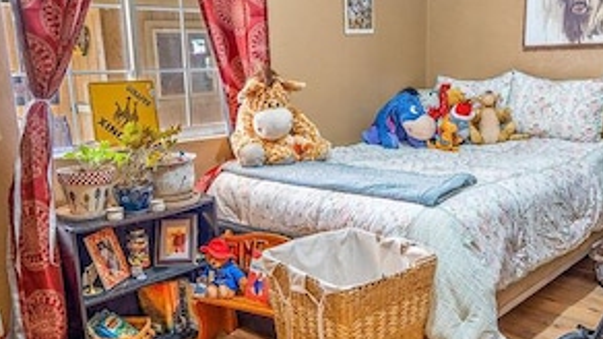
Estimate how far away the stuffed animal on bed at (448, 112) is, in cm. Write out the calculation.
Edge pixels: (450, 83), (450, 150)
Physical size: about 38.3 cm
Size in the image = 150 - 83 = 67 px
Focal length: about 560 px
Distance = focal length * physical size / size in the image = 560 * 38.3 / 67 = 320.1 cm
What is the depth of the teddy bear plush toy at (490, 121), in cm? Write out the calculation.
Edge pixels: (492, 90), (492, 144)
Physical size: about 30.7 cm
Size in the image = 144 - 90 = 54 px
Distance = focal length * physical size / size in the image = 560 * 30.7 / 54 = 318.4 cm
